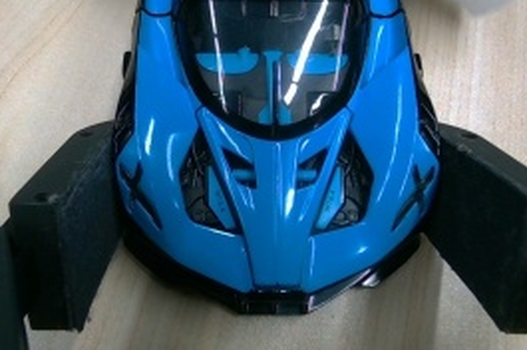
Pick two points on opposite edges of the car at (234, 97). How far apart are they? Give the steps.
Real span ≈ 5.9 cm
Edges: (120, 97), (426, 97)
Span in the image = 426 - 120 = 306 px
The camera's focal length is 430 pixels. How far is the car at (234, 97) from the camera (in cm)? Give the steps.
Distance from the camera = focal length · real span / span in the image = 430 · 5.9 / 306 = 8.3 cm
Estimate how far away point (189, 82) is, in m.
0.083
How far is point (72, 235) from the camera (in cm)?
6.6
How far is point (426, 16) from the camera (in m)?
0.131
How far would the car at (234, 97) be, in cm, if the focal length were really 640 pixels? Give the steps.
Distance from the camera = focal length · real span / span in the image = 640 · 5.9 / 306 = 12.3 cm
